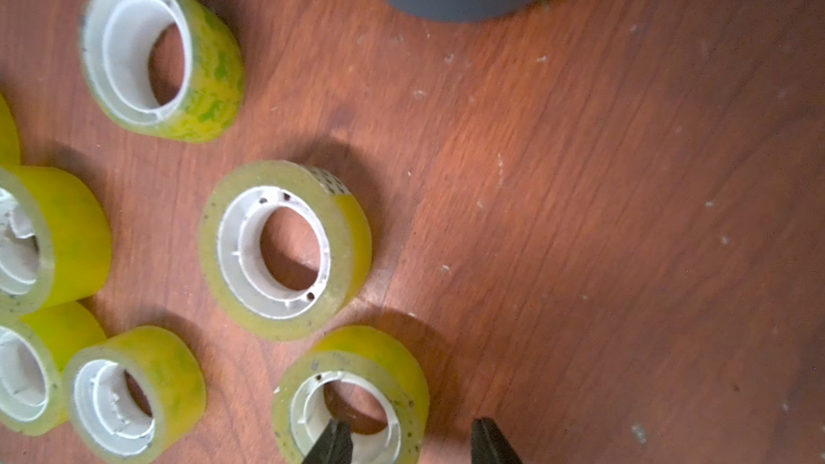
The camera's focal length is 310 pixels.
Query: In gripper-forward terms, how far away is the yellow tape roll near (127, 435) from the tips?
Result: 1.4 centimeters.
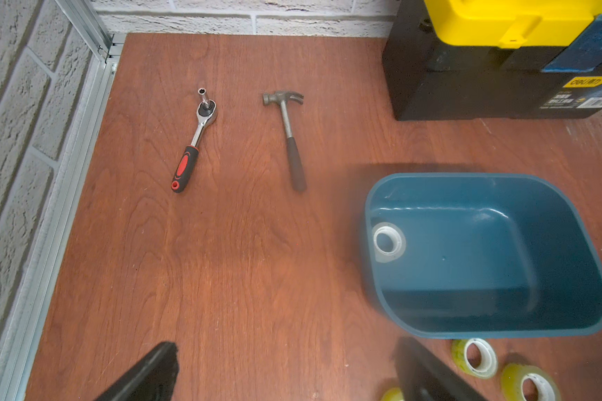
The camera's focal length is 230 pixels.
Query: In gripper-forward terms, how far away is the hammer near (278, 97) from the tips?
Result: 35.6 centimeters.
